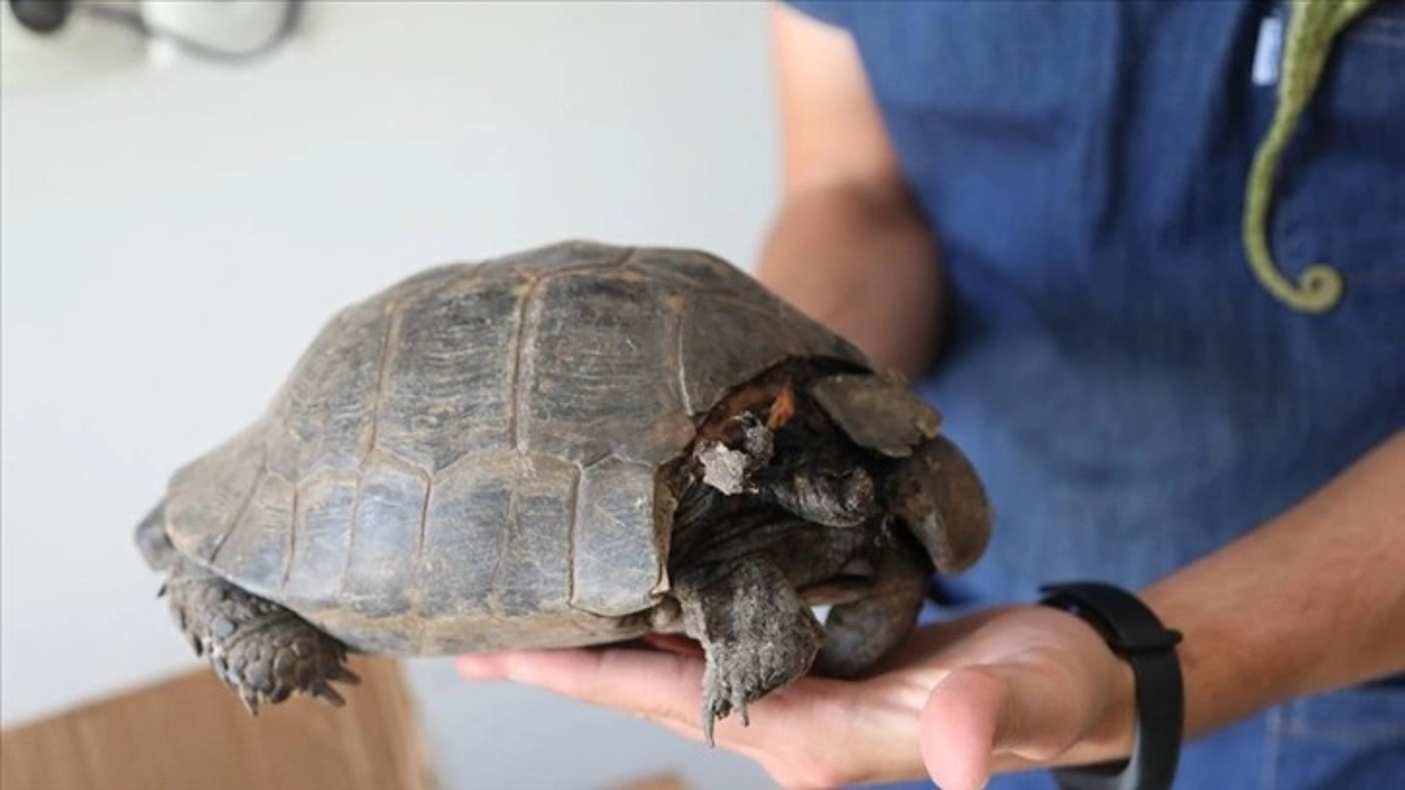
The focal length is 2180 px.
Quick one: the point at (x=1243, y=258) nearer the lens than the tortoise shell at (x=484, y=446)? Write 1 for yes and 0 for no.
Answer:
0
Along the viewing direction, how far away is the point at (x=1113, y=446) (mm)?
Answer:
approx. 791 mm
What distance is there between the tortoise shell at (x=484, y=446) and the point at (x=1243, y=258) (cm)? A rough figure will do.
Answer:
approx. 30 cm
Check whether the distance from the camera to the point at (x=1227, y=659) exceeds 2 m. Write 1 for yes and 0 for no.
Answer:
0
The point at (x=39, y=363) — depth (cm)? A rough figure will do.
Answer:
approx. 93 cm
